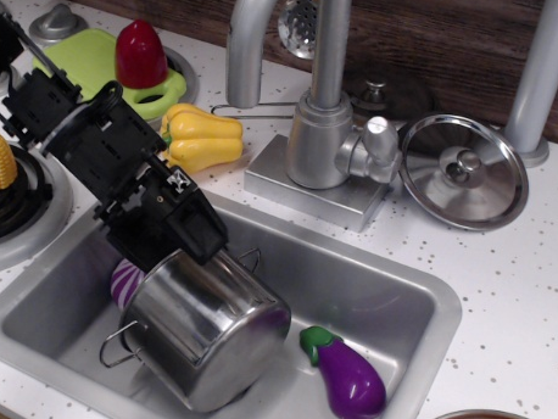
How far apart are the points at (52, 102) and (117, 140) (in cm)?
4.1
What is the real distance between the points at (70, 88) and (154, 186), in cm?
8.3
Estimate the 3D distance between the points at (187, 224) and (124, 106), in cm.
8.6
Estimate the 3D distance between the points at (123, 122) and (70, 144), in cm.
3.6
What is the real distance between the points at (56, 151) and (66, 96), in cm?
3.2
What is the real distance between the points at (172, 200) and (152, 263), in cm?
7.4
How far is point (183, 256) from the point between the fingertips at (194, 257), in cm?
3.0
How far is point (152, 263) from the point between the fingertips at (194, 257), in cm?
3.2
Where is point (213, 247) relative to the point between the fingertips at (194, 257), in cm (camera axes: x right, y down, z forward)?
1.2, -0.6, -3.0
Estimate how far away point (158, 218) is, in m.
0.410
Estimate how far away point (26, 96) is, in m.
0.414
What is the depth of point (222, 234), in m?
0.424
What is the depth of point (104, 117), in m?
0.428
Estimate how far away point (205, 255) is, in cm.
41.4
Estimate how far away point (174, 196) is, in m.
0.403
